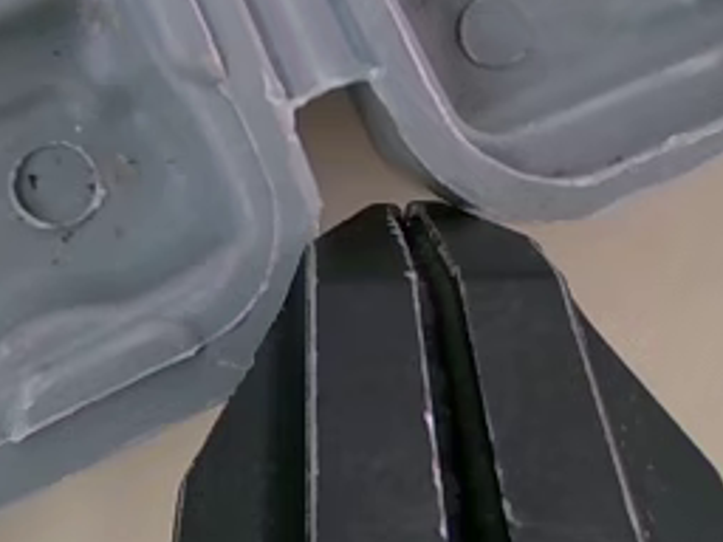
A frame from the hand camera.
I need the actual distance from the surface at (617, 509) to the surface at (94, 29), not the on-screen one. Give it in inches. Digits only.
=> 2.5
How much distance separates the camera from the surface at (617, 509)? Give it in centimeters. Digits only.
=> 6.3
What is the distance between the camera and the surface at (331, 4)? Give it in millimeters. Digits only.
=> 91
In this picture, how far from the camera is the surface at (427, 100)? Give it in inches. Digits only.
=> 3.6
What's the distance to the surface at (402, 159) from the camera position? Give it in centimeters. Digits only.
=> 9.6
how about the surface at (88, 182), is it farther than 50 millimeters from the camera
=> Yes.
